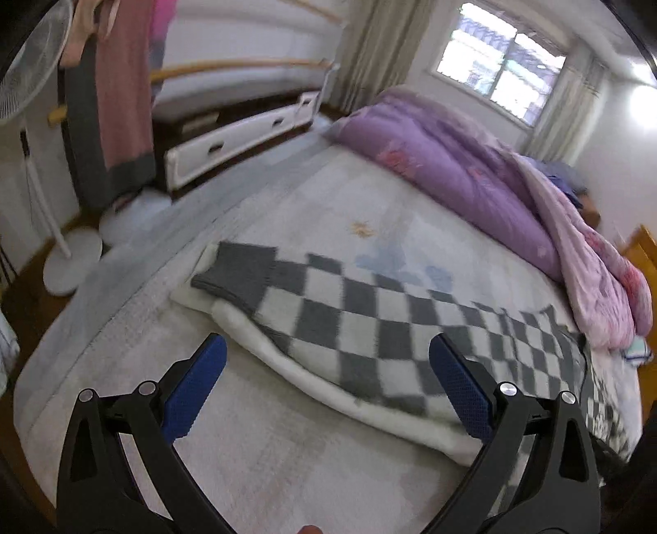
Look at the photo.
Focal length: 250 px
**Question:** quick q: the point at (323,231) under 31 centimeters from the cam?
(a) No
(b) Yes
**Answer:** (a)

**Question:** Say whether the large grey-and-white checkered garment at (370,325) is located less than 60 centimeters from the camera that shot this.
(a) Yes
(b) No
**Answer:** (a)

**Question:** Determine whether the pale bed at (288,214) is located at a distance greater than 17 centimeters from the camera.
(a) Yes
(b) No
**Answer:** (a)

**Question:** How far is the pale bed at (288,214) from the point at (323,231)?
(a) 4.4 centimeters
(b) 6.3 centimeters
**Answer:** (b)

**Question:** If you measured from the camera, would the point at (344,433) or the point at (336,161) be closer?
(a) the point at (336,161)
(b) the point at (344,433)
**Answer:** (b)

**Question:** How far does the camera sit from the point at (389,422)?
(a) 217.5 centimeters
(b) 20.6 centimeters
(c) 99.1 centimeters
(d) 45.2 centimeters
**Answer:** (b)

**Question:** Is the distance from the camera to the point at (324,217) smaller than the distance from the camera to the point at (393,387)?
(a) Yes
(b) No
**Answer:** (b)

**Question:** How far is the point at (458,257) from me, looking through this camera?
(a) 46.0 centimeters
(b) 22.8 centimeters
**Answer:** (a)

